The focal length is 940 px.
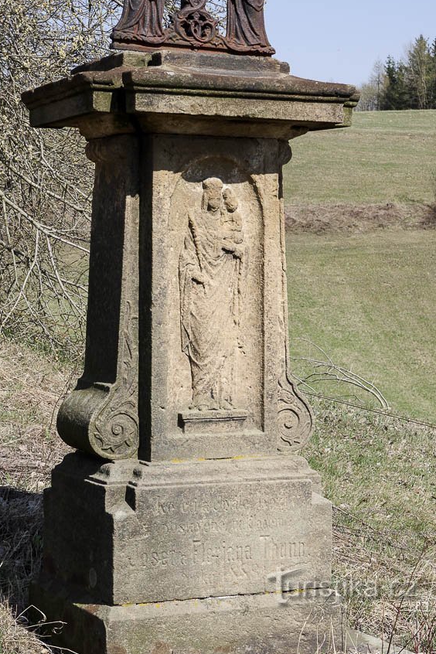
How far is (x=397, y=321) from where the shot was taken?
25819 mm

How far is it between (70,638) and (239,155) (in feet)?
7.80

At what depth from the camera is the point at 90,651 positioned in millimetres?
4152

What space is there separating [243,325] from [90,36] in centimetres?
636

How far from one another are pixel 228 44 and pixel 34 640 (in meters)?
2.96

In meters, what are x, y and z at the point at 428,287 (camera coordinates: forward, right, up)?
(29.58, 6.65, 1.26)

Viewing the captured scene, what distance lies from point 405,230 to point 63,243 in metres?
30.8

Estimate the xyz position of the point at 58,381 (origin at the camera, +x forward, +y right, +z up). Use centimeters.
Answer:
(895, -152, -52)

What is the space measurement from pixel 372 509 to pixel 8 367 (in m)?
3.91

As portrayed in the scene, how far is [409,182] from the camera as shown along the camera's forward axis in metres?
46.9

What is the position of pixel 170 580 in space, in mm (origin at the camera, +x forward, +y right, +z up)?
(4209, -213, -1135)

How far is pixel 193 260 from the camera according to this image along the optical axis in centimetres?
436

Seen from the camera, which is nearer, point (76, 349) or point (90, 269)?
point (90, 269)

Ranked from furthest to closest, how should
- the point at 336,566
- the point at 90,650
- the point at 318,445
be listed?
the point at 318,445
the point at 336,566
the point at 90,650

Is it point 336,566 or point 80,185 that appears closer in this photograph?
point 336,566

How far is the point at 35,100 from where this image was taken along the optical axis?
15.3 feet

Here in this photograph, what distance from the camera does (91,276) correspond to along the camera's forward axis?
15.3 feet

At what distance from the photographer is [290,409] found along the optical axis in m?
4.64

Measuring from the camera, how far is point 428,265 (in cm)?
3249

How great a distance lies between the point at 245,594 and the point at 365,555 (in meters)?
1.74

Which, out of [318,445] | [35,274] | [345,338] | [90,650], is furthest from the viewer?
[345,338]

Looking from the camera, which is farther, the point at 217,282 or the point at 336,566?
the point at 336,566

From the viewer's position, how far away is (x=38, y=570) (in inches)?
205
